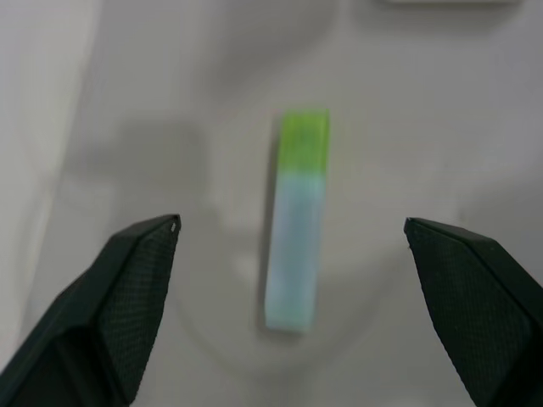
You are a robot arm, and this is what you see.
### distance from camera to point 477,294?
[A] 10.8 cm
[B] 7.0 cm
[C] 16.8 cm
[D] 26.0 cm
[B]

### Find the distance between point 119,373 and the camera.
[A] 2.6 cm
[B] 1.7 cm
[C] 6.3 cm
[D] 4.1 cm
[C]

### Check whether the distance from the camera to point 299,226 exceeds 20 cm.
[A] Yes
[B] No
[B]

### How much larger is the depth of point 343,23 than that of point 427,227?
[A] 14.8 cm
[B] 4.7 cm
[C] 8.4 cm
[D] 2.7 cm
[C]

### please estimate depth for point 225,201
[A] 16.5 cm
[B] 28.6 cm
[A]

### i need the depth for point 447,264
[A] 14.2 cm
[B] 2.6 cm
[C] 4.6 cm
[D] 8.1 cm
[D]

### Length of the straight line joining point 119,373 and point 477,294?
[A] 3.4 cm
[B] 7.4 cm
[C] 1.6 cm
[B]

